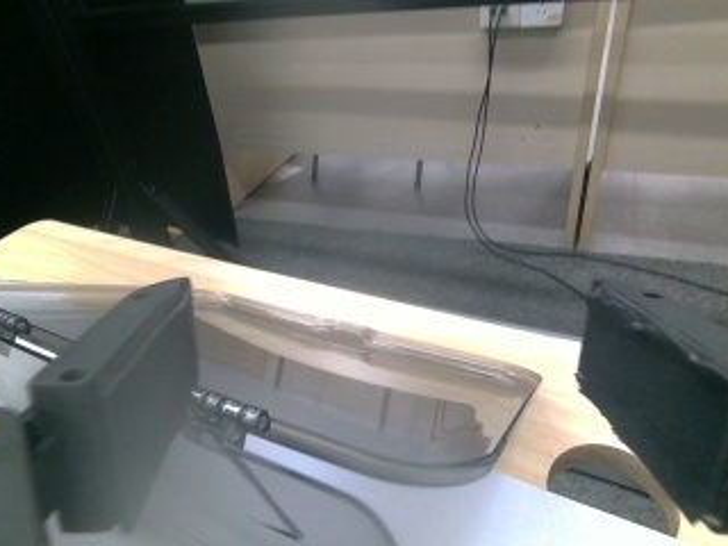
Pixel (476, 155) lies at roughly 1.31 m from the camera.
Pixel (410, 353) lies at roughly 0.29 m from the camera.
Pixel (697, 456) lies at roughly 0.07 m from the camera.
Pixel (576, 44) lies at roughly 1.07 m from the camera.
Pixel (219, 224) lies at roughly 1.39 m from the camera.
Pixel (638, 208) lies at roughly 1.51 m from the camera.
